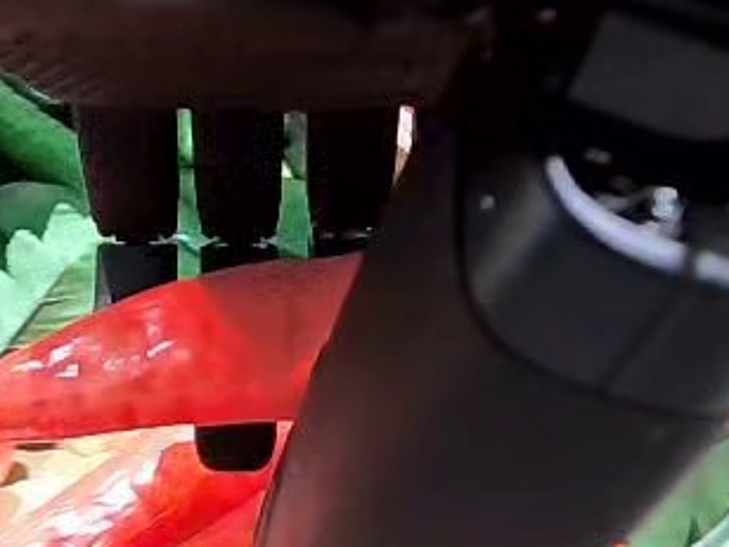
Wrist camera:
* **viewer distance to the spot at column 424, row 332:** 59 millimeters
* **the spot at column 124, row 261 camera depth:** 127 millimeters
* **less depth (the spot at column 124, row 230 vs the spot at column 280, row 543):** the spot at column 280, row 543
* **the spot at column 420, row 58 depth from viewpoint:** 65 millimeters
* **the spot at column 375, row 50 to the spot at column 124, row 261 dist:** 79 millimeters
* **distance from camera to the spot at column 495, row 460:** 61 millimeters
